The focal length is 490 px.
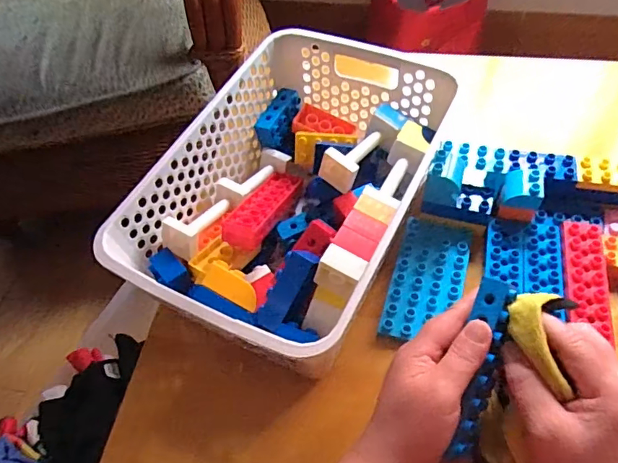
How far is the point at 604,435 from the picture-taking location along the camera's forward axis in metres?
0.292

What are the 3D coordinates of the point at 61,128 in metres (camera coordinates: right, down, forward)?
(-0.407, -0.169, 0.811)

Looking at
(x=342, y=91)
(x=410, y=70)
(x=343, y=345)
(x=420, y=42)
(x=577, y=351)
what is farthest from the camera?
(x=420, y=42)

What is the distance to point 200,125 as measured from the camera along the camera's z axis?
44.4 cm

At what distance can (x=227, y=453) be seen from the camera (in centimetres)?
39.0

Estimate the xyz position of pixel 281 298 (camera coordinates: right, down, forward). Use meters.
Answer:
(-0.021, 0.052, 0.383)

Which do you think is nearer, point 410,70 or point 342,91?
point 410,70

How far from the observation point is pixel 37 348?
3.208ft

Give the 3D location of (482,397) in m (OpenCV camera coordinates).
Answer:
(0.120, 0.115, 0.341)

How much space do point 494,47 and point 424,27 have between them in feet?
1.059

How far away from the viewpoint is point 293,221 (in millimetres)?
474

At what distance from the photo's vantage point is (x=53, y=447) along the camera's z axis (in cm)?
57.7

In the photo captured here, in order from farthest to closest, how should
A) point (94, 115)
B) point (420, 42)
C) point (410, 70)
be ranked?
point (420, 42) > point (94, 115) > point (410, 70)

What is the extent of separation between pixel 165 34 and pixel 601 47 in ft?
3.423

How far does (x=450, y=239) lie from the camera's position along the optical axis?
18.35 inches

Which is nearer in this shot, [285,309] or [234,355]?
[285,309]

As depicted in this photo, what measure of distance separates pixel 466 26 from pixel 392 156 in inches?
31.11

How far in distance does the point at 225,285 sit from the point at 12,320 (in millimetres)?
821

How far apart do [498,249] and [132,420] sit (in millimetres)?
350

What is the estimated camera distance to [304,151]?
0.510 m

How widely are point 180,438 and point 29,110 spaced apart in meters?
0.610

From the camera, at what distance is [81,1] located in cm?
87.9

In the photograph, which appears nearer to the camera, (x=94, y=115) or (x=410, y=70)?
(x=410, y=70)
